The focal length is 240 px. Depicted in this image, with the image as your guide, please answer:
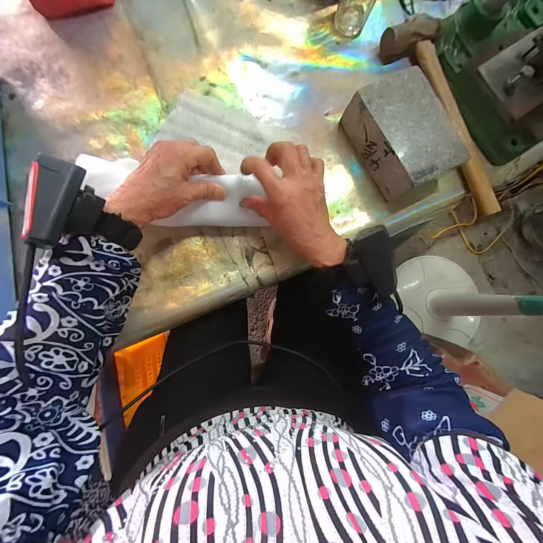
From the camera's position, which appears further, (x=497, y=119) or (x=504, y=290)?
(x=504, y=290)

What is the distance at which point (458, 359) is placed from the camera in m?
0.542

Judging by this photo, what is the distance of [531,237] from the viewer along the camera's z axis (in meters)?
1.023

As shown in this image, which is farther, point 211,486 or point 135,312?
point 135,312

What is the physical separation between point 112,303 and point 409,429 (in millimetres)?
312

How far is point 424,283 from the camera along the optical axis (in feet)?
2.964

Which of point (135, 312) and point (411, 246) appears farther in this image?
point (411, 246)

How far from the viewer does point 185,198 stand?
0.259m

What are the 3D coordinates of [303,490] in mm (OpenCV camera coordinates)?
(23, 157, 170)

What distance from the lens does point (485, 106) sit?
14.61 inches

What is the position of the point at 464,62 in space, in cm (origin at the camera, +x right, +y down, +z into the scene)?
(30.7, -33.3, 37.7)

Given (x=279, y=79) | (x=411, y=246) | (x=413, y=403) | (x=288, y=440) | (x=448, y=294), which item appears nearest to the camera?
(x=288, y=440)

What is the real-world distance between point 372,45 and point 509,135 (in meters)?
0.259

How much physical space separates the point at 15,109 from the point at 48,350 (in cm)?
35.0

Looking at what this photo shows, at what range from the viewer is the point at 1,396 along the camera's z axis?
6.70 inches

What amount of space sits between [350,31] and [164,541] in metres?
0.639

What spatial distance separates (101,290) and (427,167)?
1.312ft

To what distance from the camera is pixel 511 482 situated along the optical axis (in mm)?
164

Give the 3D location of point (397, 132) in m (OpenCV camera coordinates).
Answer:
(0.163, -0.180, 0.307)

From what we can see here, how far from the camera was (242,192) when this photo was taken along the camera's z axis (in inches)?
11.49

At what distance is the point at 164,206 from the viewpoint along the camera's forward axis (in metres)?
0.248

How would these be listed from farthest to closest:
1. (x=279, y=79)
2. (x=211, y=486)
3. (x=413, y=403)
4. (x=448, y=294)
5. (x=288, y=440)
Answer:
(x=448, y=294), (x=279, y=79), (x=413, y=403), (x=288, y=440), (x=211, y=486)

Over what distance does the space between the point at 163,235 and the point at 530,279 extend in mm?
1499
